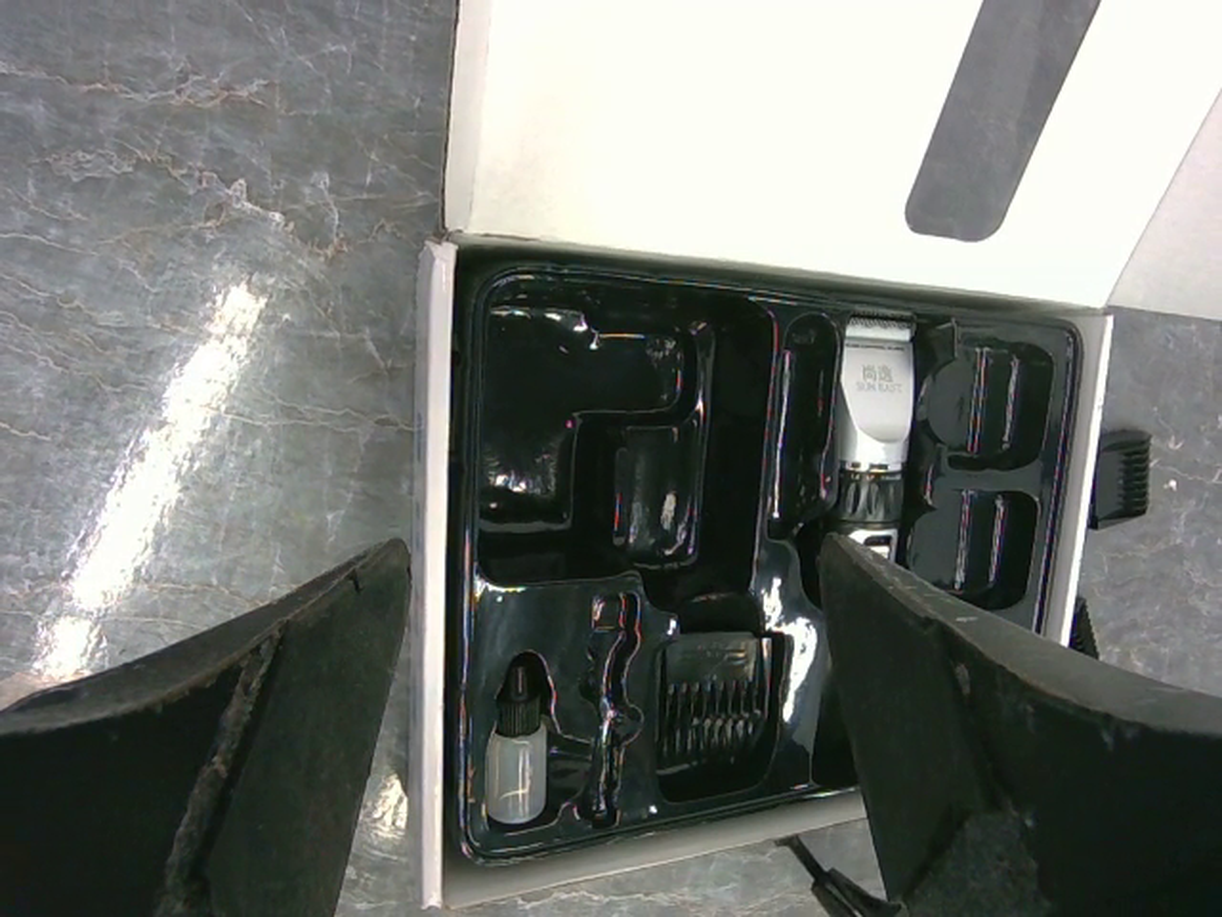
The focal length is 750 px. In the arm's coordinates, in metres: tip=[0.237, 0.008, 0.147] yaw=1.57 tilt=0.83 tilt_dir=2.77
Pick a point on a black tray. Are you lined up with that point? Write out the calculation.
Black tray: pixel (556, 440)
Spot straight below the gripper: (487, 472)
Gap right in the picture ~ 0.027 m
Gap up in the picture ~ 0.011 m
Picture right, in the arm's axes = (cos(yaw), sin(yaw)) = (cos(1.57), sin(1.57)) = (0.001, 1.000)
Picture up, in the arm's axes = (-sin(yaw), cos(yaw)) = (-1.000, 0.001)
Move = gap right * picture right + gap up * picture up = 0.027 * (0.001, 1.000) + 0.011 * (-1.000, 0.001) = (-0.011, 0.027) m
Target = tip + move = (0.237, 0.008) + (-0.011, 0.027) = (0.226, 0.035) m
Distance to move = sqrt((-0.011)**2 + 0.027**2) = 0.029 m
Lined up (within 0.02 m)? 0.029 >= 0.02, so no
